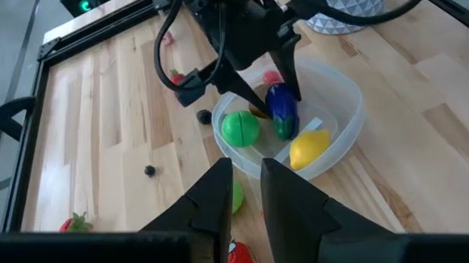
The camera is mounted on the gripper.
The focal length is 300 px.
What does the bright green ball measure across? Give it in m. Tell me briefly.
Approximately 0.049 m.
